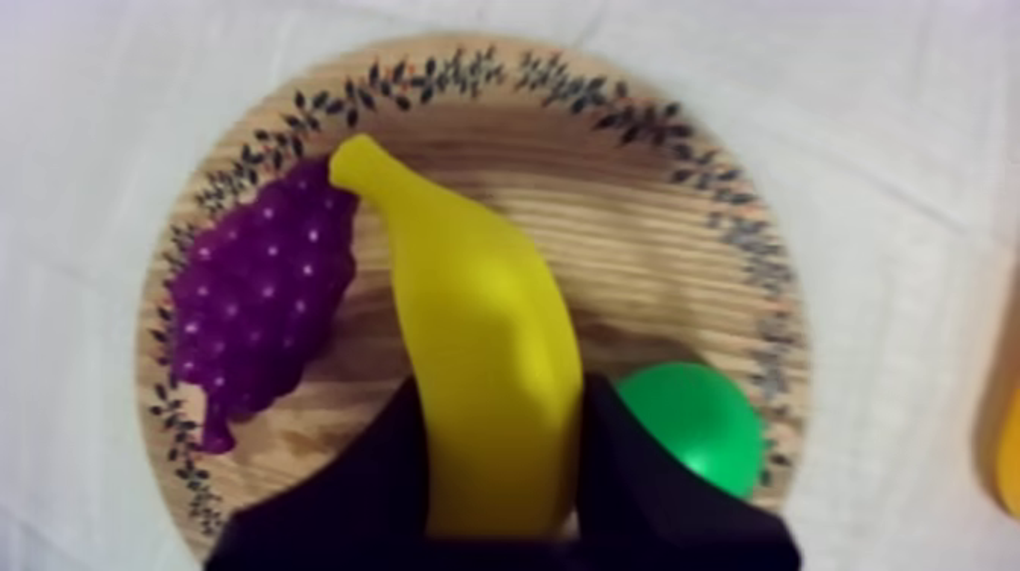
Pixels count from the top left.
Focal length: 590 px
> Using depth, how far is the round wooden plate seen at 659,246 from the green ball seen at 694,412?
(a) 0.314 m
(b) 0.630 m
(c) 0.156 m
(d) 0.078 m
d
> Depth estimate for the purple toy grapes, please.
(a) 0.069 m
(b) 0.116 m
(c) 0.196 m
c
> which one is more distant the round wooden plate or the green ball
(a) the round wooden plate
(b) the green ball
a
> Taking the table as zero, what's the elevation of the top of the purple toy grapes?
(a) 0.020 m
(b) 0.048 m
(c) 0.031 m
b
